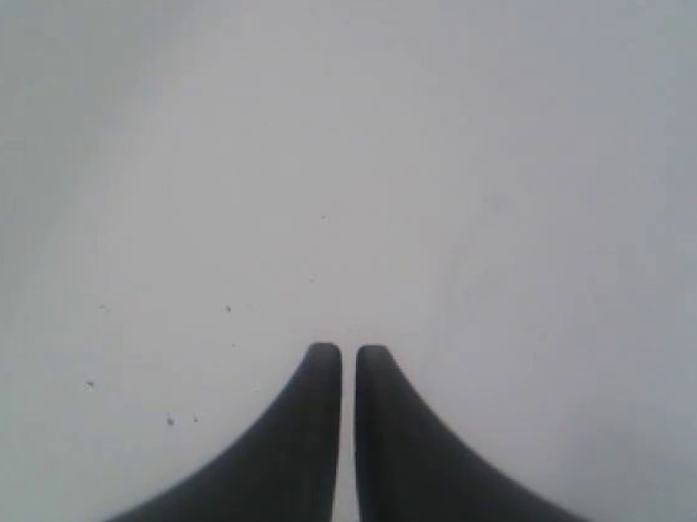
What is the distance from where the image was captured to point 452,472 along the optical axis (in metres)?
0.07

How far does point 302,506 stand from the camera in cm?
6.4

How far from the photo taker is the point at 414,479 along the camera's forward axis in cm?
7.0

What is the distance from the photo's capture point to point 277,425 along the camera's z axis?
0.274ft

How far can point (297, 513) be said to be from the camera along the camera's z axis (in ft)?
0.20

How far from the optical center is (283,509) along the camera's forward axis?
6.2 cm
